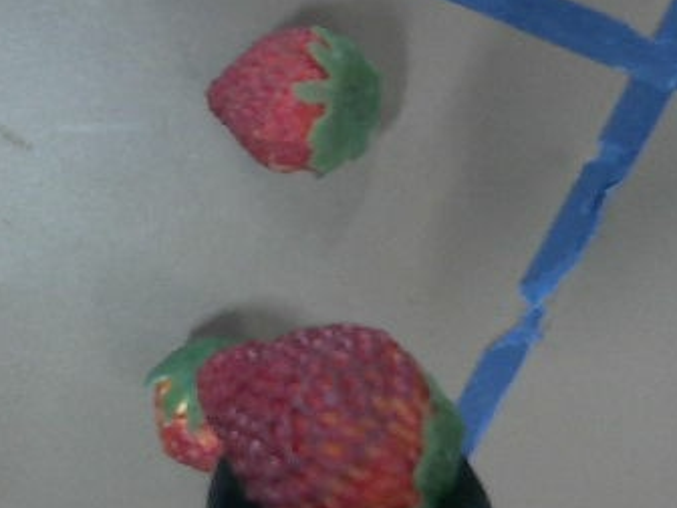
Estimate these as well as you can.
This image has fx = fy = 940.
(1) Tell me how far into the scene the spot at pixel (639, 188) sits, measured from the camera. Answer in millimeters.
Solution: 213 millimeters
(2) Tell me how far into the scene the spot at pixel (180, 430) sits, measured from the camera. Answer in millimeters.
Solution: 211 millimeters
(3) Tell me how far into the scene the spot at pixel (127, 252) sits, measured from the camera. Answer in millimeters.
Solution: 224 millimeters
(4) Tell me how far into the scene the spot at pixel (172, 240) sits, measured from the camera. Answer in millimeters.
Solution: 222 millimeters
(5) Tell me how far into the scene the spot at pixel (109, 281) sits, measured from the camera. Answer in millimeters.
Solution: 227 millimeters
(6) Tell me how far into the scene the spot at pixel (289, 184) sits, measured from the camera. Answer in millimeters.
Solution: 216 millimeters
